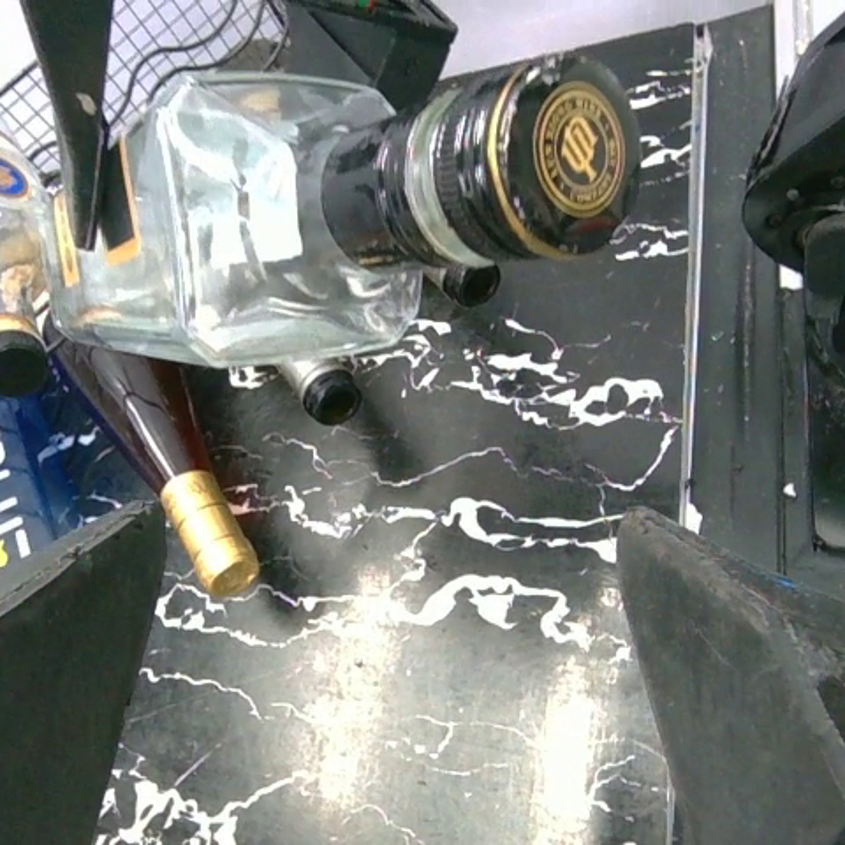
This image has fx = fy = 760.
The arm must reach the slim brown bottle near x=132, y=386, starting from the whisky bottle near x=293, y=194; which direction across the image is that, right or left?
Answer: left
To push the black cap near x=7, y=356 away from the whisky bottle near x=293, y=194, should I put my hand on the right or left side of the black cap near x=7, y=356, as seen from the camera?
Answer: right
A rope from the camera is just long enough to reach the slim brown bottle near x=132, y=386. Would it reach the whisky bottle near x=293, y=194 too?
Answer: yes
As seen from the camera, a string stretched from the black cap near x=7, y=356 to the gripper would run in which direction, left or right?
Answer: right
